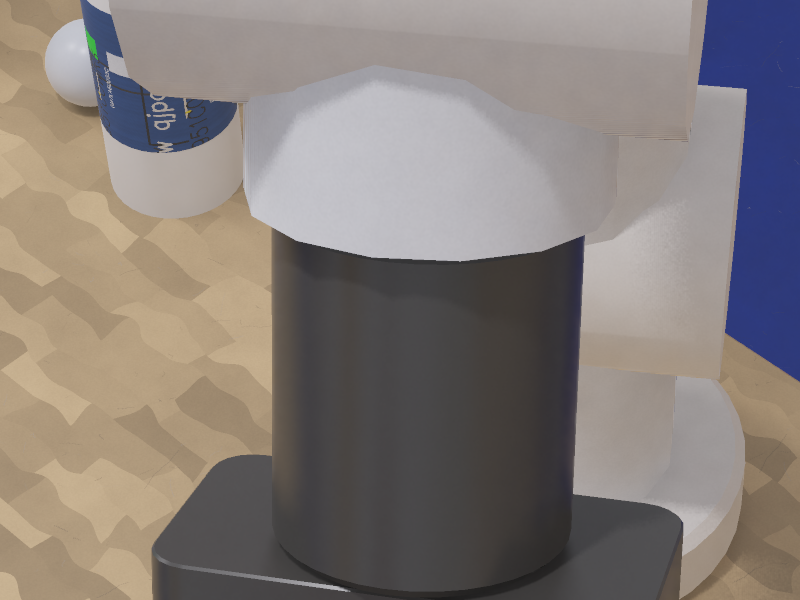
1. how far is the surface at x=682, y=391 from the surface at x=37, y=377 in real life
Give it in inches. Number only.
10.5
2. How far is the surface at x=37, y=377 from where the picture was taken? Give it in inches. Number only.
41.7
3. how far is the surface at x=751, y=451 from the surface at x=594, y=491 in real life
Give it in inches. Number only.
4.0
